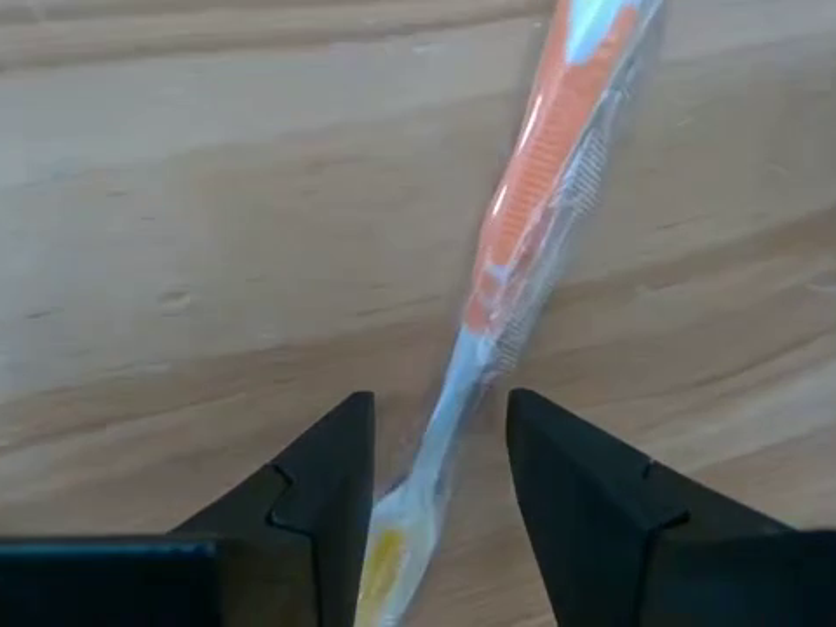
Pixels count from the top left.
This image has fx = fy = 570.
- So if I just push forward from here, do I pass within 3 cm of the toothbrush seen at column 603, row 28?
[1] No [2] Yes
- [1]
